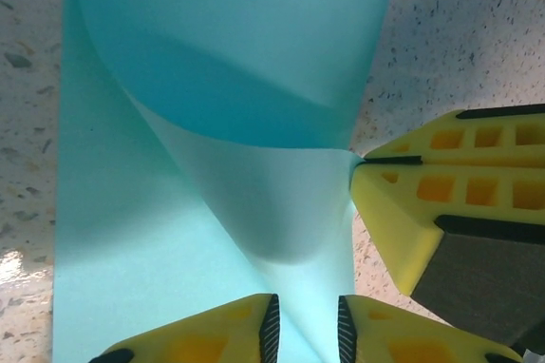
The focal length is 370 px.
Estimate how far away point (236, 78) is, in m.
0.11
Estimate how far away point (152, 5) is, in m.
0.09
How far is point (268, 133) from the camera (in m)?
0.12
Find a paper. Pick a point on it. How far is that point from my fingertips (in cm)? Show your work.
Where the fingertips would meet: pixel (308, 311), depth ~ 9.3 cm
Paper: pixel (148, 257), depth ~ 11.0 cm
Ahead = object depth - fingertip depth = 11.0 - 9.3 = 1.7 cm
Right of the fingertips ~ -4.8 cm
Down from the fingertips ~ -1.0 cm
Distance = sqrt(ahead**2 + right**2 + down**2) = sqrt(1.7**2 + (-4.8)**2 + (-1.0)**2) = 5.2 cm
